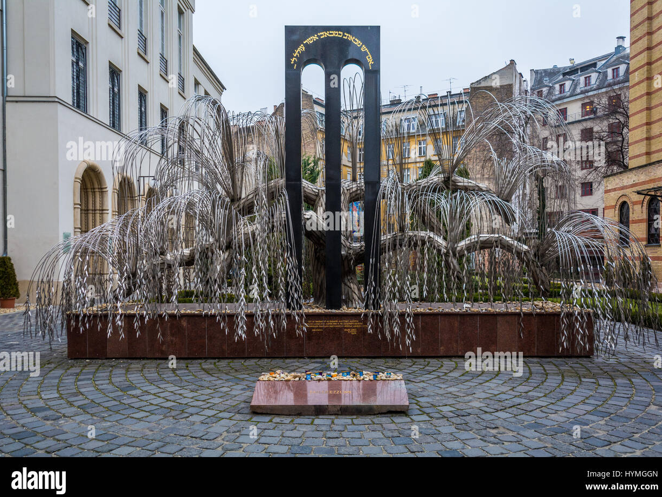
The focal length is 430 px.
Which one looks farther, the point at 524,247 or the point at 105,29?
the point at 105,29

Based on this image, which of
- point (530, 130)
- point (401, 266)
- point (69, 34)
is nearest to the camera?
point (401, 266)

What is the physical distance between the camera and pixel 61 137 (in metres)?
14.2

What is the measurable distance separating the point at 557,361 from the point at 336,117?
5923 mm

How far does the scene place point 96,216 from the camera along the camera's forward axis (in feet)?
54.6

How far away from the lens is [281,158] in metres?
8.65

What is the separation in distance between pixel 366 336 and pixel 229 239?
3.05 metres

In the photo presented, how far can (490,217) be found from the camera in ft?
25.8

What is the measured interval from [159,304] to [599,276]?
7631mm

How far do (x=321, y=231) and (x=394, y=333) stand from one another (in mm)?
2503

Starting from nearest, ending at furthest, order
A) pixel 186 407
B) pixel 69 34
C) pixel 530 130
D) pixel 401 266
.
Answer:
pixel 186 407
pixel 401 266
pixel 530 130
pixel 69 34

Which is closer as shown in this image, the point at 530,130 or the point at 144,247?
the point at 144,247

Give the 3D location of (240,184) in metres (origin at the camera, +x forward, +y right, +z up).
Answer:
(8.49, -1.76, 1.25)

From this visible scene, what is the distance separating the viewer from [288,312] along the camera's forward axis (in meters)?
7.70

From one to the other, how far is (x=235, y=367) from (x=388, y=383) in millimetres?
2887

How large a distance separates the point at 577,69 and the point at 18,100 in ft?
164

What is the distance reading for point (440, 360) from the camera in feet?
24.5

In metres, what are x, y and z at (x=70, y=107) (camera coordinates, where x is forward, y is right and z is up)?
(14.64, -8.75, 4.74)

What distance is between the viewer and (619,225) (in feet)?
24.2

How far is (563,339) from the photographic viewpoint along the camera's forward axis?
24.8 ft

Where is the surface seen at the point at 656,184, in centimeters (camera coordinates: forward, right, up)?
(1938, 1463, 288)
